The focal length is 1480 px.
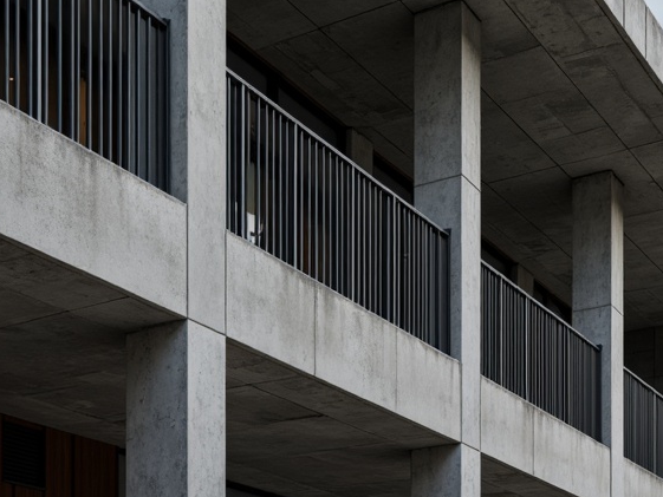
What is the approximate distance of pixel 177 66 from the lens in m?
10.6

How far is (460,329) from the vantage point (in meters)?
15.0

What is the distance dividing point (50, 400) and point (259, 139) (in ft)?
10.1

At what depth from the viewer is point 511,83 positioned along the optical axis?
1707cm

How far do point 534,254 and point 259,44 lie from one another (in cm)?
844

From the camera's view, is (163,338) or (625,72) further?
(625,72)

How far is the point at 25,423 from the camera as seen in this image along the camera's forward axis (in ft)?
46.9

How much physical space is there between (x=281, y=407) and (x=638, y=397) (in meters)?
9.77

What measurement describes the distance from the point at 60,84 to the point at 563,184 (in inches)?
454

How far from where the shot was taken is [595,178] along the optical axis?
1994cm

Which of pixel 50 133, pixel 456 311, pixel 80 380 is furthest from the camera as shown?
pixel 456 311

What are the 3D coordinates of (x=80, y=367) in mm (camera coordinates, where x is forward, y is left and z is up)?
(12057, 2029, -964)

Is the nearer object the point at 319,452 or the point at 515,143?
the point at 319,452

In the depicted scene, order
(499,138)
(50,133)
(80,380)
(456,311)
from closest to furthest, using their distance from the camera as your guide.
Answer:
(50,133) → (80,380) → (456,311) → (499,138)

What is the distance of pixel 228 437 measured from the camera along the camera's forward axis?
48.1ft

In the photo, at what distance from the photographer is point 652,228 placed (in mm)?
21793

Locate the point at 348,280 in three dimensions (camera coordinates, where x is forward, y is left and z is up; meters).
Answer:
(13.63, -0.15, -0.29)

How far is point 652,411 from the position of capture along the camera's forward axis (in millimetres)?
22241

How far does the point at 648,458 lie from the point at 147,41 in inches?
529

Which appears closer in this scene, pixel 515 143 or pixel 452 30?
pixel 452 30

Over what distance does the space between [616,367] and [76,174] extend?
39.0 feet

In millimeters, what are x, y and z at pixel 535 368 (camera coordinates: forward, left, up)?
(17770, -2458, -1446)

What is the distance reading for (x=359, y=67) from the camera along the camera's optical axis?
660 inches
